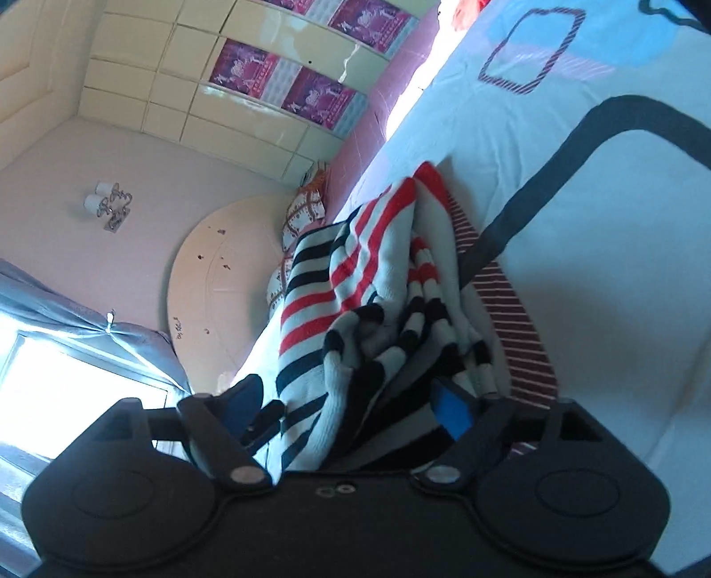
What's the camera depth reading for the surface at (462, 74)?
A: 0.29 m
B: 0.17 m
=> A
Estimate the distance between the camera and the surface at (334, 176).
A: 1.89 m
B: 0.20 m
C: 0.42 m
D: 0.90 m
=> A
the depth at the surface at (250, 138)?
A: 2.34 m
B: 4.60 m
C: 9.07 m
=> A
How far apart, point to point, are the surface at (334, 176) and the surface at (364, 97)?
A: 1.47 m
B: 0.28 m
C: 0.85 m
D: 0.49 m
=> C
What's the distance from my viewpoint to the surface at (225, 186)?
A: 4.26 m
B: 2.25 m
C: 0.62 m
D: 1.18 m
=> B
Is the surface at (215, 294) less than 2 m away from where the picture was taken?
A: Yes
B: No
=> A
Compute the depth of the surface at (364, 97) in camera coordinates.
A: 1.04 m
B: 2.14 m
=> B
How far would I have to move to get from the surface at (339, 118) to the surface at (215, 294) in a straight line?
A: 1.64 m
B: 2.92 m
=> A
